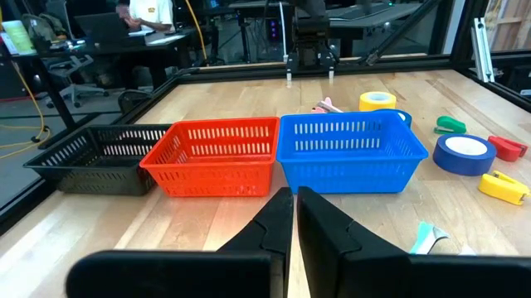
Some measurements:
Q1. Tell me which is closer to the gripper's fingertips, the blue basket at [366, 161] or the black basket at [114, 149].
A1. blue basket

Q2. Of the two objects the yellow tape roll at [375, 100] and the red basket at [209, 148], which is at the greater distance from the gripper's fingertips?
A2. yellow tape roll

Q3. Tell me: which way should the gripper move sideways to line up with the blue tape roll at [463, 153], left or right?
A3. right

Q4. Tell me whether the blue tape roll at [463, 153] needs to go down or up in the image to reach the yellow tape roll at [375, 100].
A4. up

